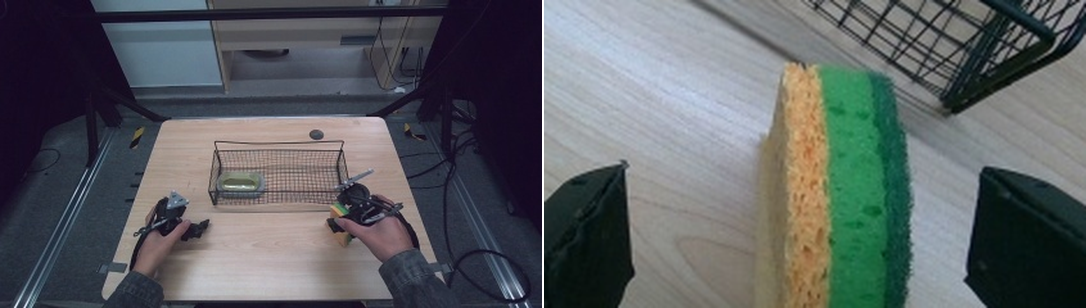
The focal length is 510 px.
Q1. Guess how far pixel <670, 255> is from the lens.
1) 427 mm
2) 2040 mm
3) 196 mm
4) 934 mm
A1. 3)

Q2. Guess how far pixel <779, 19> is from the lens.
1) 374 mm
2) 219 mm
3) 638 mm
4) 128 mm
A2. 2)

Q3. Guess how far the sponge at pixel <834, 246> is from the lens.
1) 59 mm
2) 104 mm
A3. 2)

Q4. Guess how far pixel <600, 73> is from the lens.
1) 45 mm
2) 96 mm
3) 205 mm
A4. 3)

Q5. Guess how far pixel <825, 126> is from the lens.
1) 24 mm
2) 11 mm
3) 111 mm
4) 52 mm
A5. 3)

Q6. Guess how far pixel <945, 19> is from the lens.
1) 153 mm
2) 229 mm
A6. 2)

